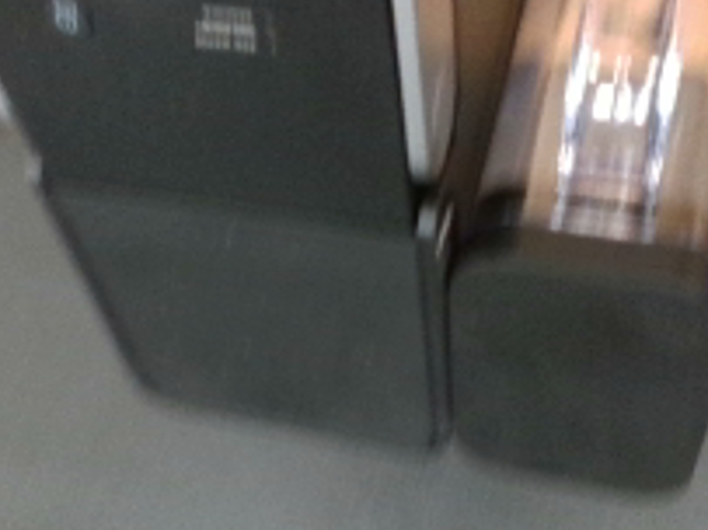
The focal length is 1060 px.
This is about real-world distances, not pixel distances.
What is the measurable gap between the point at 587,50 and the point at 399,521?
256 mm

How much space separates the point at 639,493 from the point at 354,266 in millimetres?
134

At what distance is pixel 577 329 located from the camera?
294mm

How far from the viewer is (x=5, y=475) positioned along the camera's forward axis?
19.96 inches

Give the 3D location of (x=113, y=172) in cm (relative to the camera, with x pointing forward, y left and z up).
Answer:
(29.3, 6.6, 2.5)

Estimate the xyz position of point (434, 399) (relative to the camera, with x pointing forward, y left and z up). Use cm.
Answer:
(34.3, -2.6, -4.3)

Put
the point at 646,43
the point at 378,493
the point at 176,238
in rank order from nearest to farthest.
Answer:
the point at 646,43 < the point at 176,238 < the point at 378,493

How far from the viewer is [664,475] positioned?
34.2 cm

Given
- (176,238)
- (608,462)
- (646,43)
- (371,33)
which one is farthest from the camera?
(608,462)

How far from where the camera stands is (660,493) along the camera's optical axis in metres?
0.352

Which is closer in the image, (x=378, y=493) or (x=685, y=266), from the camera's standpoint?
(x=685, y=266)

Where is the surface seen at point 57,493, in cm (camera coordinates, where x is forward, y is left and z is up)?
(49.9, 13.8, -10.6)

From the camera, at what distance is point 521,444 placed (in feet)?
1.156

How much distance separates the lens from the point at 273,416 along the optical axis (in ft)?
1.261

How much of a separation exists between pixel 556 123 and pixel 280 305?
0.098 meters

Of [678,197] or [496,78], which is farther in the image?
[496,78]

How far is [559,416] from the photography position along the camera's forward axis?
0.332 m

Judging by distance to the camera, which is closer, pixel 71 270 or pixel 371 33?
pixel 371 33

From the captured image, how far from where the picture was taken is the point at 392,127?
0.813 ft

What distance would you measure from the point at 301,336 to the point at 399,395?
39 mm

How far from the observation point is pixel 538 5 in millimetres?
349

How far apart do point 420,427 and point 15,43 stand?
180mm

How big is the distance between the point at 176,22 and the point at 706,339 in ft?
0.518
